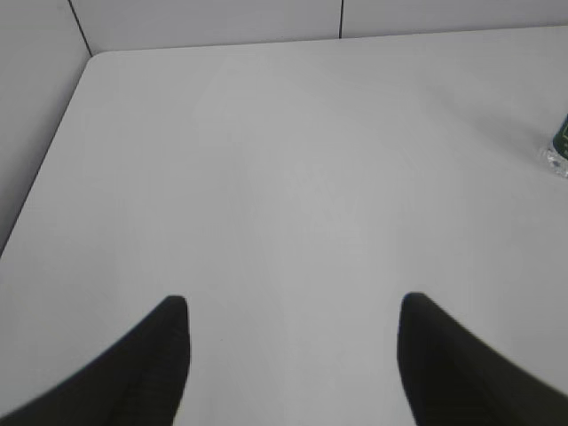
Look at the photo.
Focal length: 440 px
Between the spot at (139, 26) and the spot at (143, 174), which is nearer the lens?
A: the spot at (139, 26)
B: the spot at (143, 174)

B

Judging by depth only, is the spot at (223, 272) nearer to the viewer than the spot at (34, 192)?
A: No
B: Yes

B

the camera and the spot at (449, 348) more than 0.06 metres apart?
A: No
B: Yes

B

